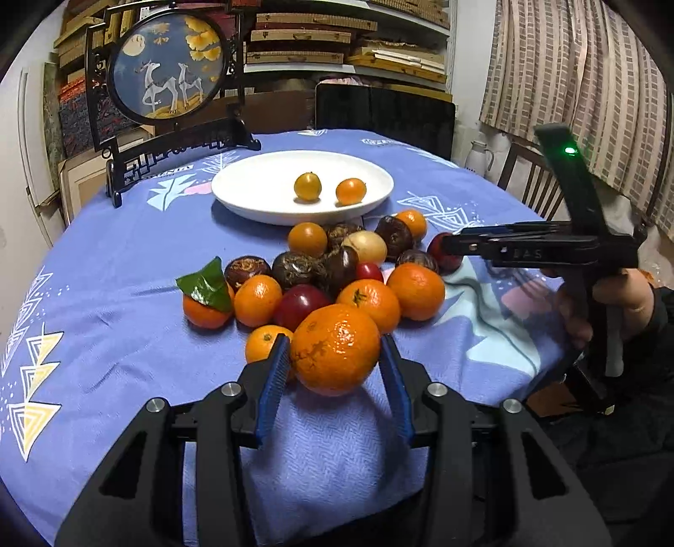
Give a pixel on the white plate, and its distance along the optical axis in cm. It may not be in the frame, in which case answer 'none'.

<253, 197>, 34 centimetres

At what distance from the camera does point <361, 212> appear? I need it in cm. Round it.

29 centimetres

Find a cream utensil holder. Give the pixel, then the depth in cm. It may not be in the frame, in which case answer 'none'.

none

